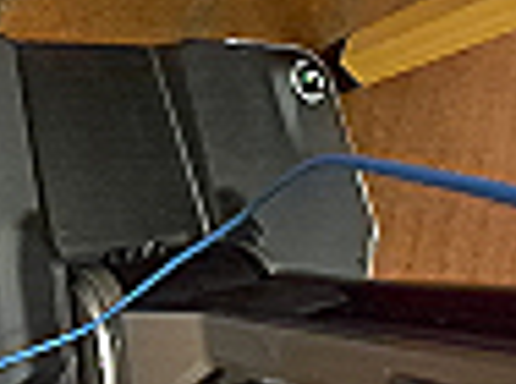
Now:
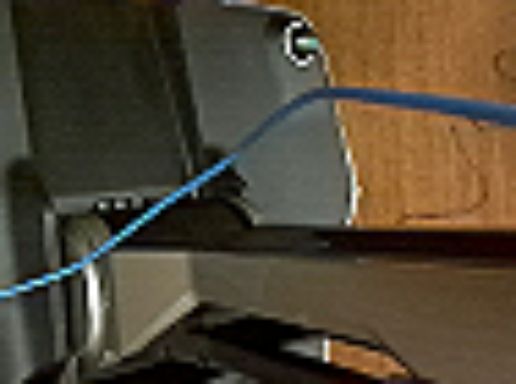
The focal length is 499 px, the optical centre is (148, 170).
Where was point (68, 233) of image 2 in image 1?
[79, 288]
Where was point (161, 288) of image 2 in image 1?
[175, 353]
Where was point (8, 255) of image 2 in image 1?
[18, 314]
